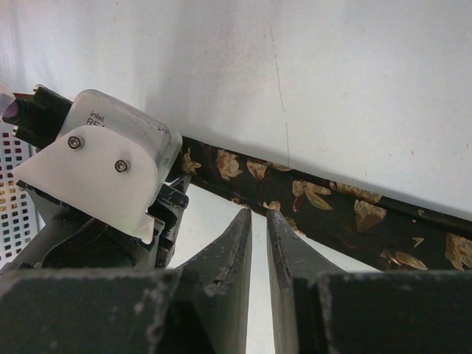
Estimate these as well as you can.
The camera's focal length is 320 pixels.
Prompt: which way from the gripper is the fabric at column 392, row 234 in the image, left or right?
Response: Right.

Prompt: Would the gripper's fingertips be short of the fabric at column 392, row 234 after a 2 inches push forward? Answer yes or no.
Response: No.

